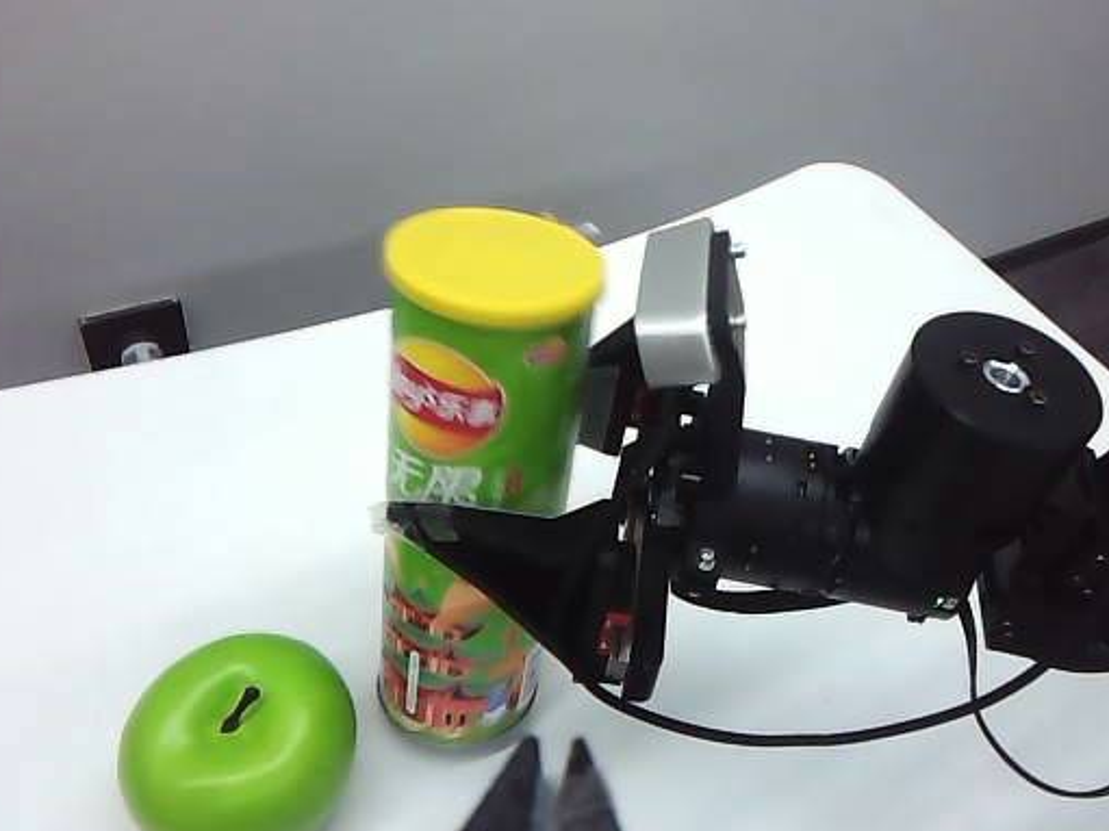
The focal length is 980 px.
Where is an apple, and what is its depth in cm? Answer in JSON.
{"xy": [233, 760], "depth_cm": 33.4}
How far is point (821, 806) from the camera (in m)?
0.43
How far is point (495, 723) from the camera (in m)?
0.40
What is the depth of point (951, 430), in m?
0.29
